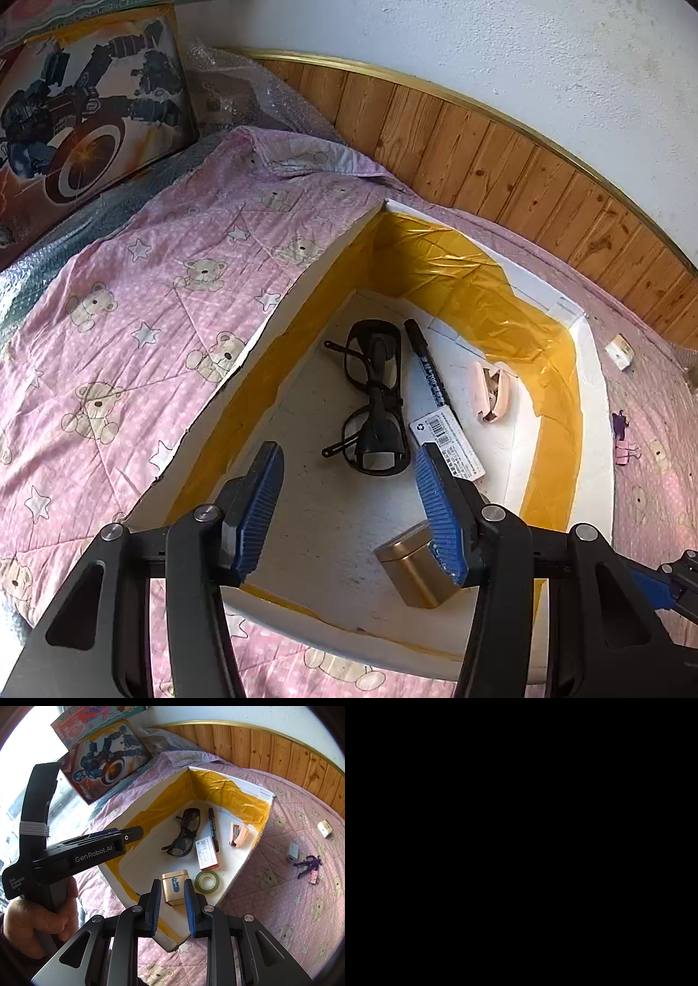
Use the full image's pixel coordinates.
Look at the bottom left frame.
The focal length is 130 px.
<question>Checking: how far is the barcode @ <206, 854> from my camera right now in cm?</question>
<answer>Depth: 26.2 centimetres.</answer>
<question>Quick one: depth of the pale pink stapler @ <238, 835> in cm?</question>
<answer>Its depth is about 26.6 centimetres.</answer>
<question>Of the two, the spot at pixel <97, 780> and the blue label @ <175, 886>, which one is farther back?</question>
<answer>I'd go with the spot at pixel <97, 780>.</answer>
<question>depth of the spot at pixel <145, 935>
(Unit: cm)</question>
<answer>Looks like 6.7 centimetres.</answer>
